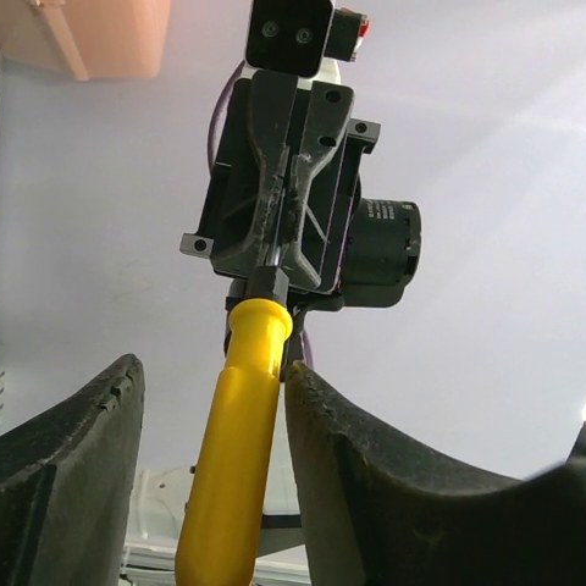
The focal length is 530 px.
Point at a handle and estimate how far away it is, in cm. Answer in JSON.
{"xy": [216, 552], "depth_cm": 10.8}
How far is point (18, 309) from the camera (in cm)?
83.4
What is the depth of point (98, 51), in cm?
63.7
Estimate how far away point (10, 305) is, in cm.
83.2
